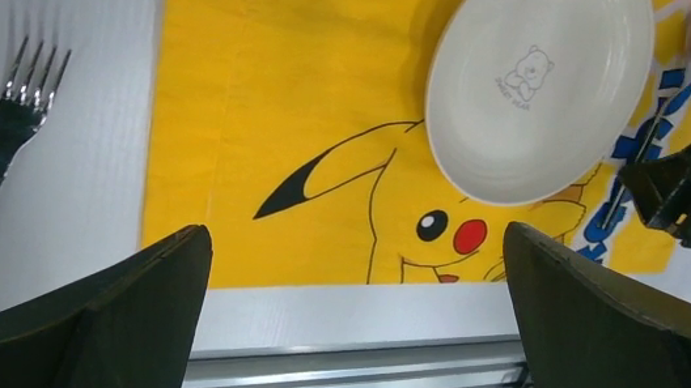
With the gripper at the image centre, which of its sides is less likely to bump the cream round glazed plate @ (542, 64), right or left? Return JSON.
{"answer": "left"}
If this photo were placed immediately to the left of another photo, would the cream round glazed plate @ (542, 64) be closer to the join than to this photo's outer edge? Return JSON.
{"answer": "yes"}
